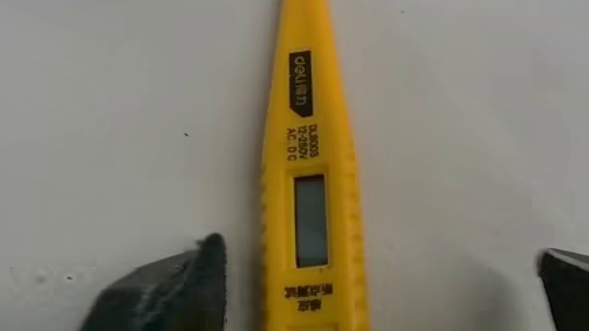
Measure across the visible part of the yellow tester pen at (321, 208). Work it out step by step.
Actual span ~ 1.8 cm
Endpoints: (261, 210), (361, 207)
Apparent span = sqrt((361 - 261)**2 + (210 - 207)**2) = 100 px
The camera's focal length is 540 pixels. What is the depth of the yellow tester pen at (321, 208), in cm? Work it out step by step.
Distance from the camera = focal length * actual span / apparent span = 540 * 1.8 / 100 = 9.7 cm
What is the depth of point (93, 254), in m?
0.099
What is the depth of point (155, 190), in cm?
10.2
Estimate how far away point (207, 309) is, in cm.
8.4
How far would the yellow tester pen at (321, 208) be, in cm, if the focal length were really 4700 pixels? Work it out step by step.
Distance from the camera = focal length * actual span / apparent span = 4700 * 1.8 / 100 = 84.6 cm
